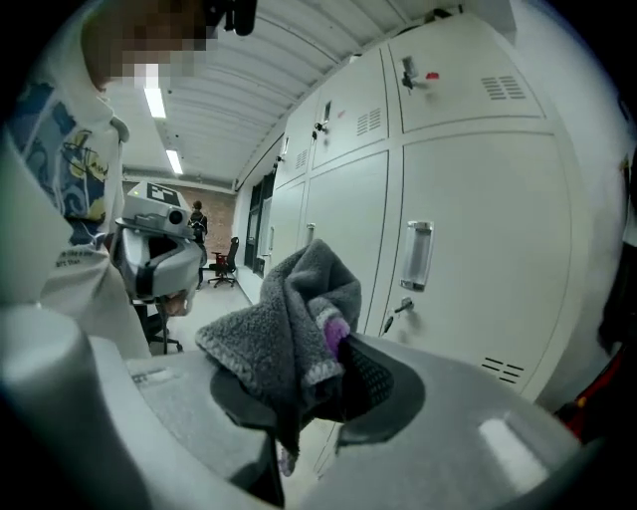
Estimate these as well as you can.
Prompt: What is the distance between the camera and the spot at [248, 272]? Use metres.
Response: 3.393m

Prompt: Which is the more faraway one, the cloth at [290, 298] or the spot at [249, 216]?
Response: The spot at [249, 216]

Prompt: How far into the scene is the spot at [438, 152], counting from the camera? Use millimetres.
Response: 178mm

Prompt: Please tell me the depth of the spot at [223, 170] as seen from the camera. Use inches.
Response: 135.9in

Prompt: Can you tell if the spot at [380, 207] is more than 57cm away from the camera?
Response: No

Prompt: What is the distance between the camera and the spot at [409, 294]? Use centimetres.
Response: 21.8cm

